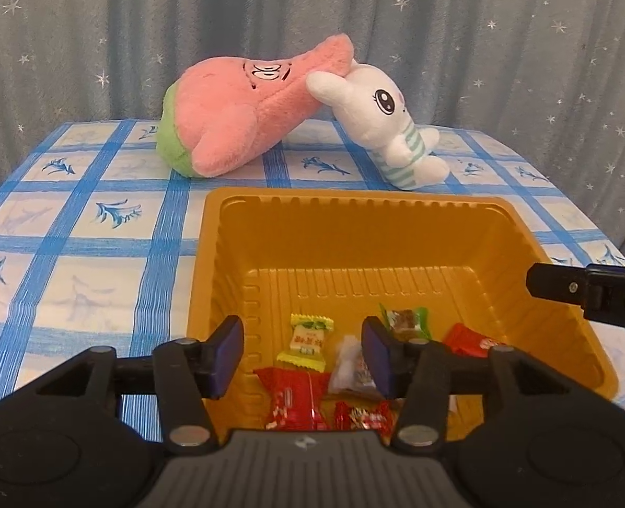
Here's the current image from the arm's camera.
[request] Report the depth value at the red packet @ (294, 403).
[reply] 210 mm
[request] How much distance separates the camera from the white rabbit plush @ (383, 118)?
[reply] 384 mm
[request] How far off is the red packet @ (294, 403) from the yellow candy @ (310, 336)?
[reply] 64 mm
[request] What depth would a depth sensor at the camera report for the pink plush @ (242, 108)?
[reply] 371 mm
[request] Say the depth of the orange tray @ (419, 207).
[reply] 318 mm
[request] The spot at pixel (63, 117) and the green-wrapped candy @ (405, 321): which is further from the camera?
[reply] The spot at pixel (63, 117)
